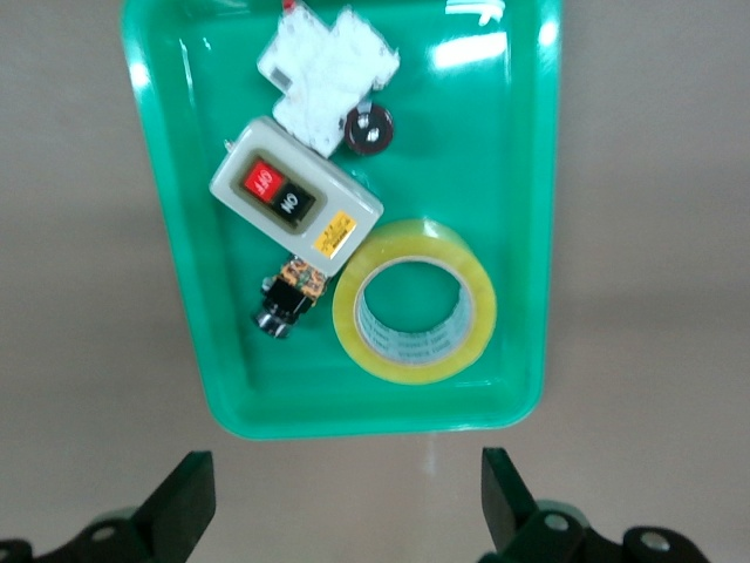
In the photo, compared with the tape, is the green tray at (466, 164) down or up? up
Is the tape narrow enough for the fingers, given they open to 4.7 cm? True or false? False.
